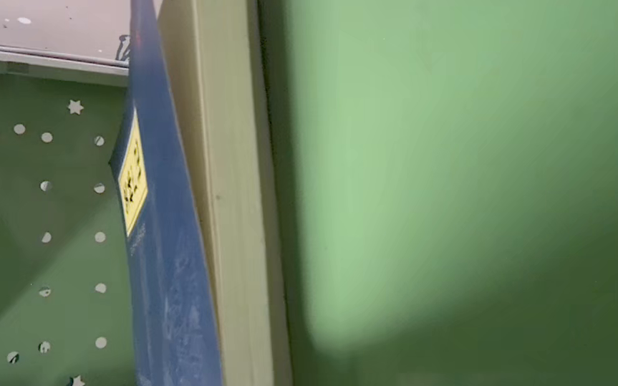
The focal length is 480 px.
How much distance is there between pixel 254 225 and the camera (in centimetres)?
11.5

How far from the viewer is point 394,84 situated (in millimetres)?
73

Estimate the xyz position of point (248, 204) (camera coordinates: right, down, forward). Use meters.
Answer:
(-0.015, 0.003, 0.115)

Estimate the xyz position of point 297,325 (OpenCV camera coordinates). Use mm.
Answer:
(-3, 30, 111)

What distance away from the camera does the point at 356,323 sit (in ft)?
0.285

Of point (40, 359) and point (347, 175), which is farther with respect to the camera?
point (40, 359)

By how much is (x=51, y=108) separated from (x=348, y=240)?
10.91 inches

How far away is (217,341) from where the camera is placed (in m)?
0.103

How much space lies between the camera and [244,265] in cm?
11.1

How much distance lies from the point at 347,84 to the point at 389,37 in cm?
1.4

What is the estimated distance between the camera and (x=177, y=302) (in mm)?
132

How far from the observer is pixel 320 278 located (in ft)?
0.333

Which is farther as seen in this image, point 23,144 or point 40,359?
point 23,144

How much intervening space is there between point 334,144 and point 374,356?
0.038 meters

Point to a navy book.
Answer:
(180, 283)

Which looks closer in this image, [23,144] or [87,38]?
[23,144]

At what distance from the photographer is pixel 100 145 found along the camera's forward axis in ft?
1.010

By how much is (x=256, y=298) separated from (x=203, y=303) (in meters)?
0.012
